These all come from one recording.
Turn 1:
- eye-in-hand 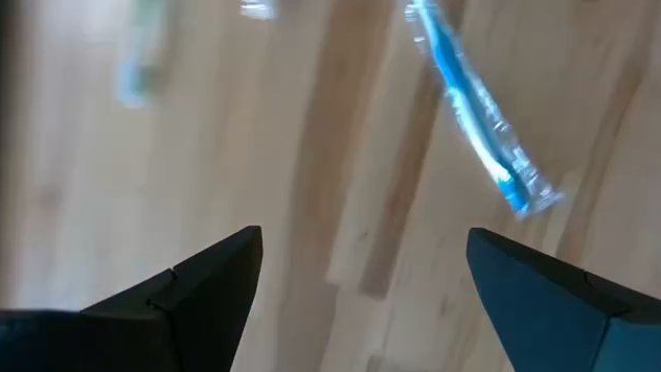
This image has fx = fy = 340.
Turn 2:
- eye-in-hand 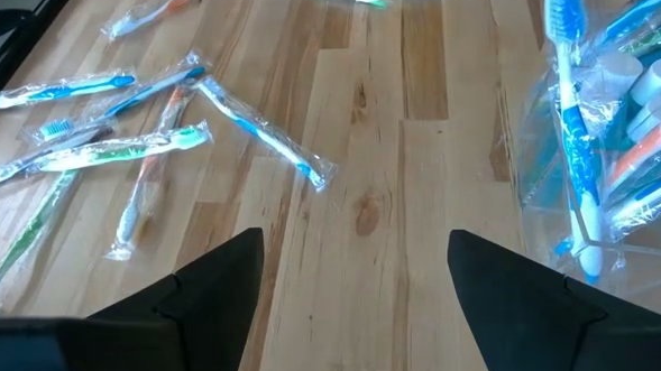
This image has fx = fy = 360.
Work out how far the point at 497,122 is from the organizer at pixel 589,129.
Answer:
13.5 cm.
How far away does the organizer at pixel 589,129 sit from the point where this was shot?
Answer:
19.2 cm.
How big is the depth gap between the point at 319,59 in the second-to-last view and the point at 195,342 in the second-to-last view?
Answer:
16.7 cm.
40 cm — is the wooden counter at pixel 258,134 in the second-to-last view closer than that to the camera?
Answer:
Yes.
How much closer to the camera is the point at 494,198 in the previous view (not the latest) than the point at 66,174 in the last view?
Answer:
15.2 cm.
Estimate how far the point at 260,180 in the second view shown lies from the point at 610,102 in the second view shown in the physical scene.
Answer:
25.4 cm.
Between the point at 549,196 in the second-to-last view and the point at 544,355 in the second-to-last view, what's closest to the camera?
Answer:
The point at 544,355 in the second-to-last view.
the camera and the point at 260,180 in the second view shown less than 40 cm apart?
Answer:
Yes.
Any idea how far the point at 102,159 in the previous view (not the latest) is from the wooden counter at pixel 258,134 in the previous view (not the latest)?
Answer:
15.7 cm.
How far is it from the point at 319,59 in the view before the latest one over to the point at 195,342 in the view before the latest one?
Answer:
20.6 cm.
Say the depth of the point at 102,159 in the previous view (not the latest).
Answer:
29.9 cm.
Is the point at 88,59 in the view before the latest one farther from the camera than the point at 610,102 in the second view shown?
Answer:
Yes.
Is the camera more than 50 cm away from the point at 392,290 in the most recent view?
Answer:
No.
